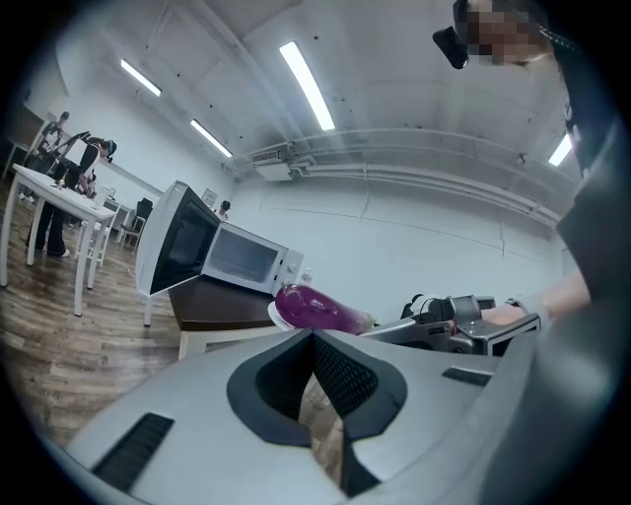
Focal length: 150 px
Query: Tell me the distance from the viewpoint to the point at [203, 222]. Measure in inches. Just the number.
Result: 15.3
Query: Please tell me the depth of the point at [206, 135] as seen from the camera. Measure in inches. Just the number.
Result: 86.0
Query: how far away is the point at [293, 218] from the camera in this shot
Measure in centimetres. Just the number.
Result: 303.3
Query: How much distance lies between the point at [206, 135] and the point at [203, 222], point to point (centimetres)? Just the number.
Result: 352.4
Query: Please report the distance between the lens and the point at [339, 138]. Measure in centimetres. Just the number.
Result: 234.4
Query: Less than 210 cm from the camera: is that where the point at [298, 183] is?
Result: no
